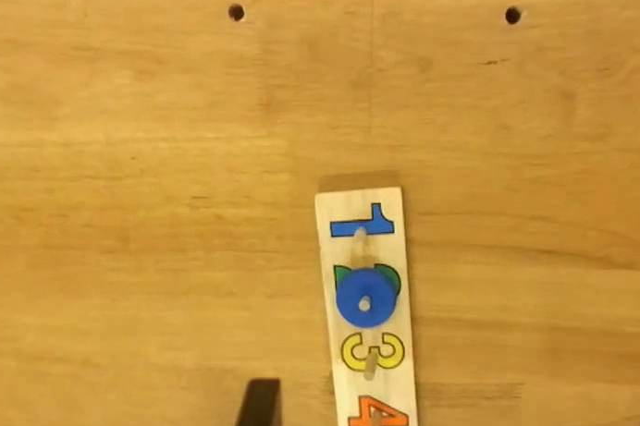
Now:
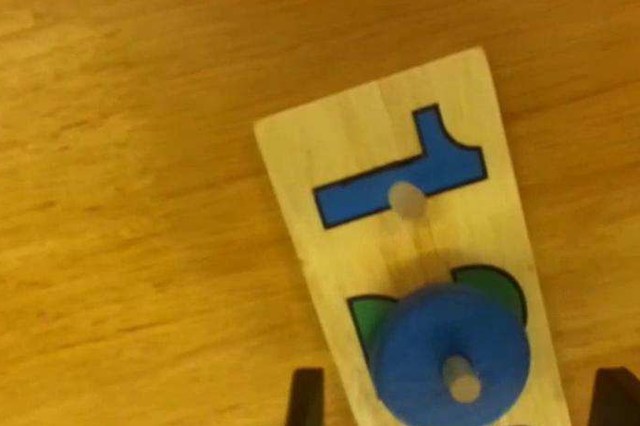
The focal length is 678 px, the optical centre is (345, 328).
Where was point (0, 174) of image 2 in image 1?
[235, 181]
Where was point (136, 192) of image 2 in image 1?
[281, 201]
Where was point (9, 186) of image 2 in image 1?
[236, 186]
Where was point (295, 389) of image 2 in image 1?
on the gripper
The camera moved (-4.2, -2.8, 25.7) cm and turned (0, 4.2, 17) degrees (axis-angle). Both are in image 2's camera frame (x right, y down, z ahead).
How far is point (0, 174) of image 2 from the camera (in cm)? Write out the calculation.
Match in image 1: (235, 181)
Lens distortion: small
Without the rotation = (235, 181) rotated by (0, -4.2, -17) degrees = (145, 225)
Parallax in x = 145 - 0 = 145 px
Pixels from centre = 145 - 345 = -200 px
Depth = (focal length × move right - pixels from centre × move ahead) / parallax = (678 × (-4.2) - (-200) × 25.7) / 145 = (-2847.6 - (-5140)) / 145 = 2292.4 / 145 = 15.8 cm
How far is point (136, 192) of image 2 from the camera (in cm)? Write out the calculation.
Match in image 1: (281, 201)
Lens distortion: small
Without the rotation = (281, 201) rotated by (0, -4.2, -17) degrees = (196, 231)
Parallax in x = 196 - 136 = 60 px
Pixels from centre = 196 - 345 = -149 px
Depth = (focal length × move right - pixels from centre × move ahead) / parallax = (678 × (-4.2) - (-149) × 25.7) / 60 = (-2847.6 - (-3829.3)) / 60 = 981.7 / 60 = 16.4 cm
